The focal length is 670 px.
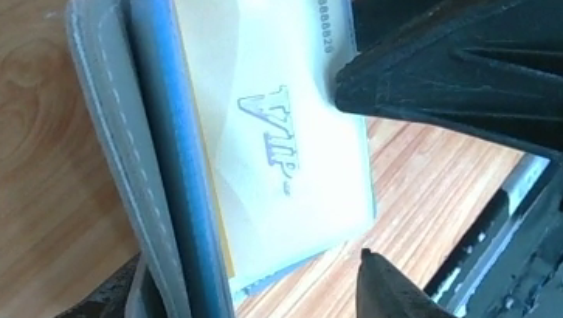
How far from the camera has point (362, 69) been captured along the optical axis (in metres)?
0.183

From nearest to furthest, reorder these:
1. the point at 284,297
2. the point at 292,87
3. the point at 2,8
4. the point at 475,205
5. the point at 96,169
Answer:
the point at 2,8 < the point at 96,169 < the point at 292,87 < the point at 284,297 < the point at 475,205

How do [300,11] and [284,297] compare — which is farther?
[284,297]

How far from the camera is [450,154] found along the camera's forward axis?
0.906ft

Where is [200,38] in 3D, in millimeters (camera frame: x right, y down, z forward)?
(-21, -31, 174)

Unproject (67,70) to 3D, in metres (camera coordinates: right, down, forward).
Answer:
(-0.051, -0.021, 0.158)

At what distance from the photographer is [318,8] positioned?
0.614 feet

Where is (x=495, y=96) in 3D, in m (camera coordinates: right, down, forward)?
(0.057, -0.017, 0.182)

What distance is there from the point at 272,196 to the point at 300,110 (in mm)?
26

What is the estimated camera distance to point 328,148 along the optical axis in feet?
0.660

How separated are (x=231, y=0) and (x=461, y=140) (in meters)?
0.140

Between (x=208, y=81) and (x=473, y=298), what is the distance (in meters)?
0.190

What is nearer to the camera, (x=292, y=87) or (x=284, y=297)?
(x=292, y=87)

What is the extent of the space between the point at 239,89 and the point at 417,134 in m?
0.099

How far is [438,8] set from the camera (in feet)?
0.570

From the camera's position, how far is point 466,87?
181 mm

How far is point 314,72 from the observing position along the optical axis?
191 mm

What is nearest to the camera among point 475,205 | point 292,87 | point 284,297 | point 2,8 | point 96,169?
point 2,8

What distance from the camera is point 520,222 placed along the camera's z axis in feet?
1.081

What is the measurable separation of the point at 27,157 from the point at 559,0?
13.1 cm

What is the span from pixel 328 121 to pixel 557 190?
0.674ft

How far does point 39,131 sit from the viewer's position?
0.511ft
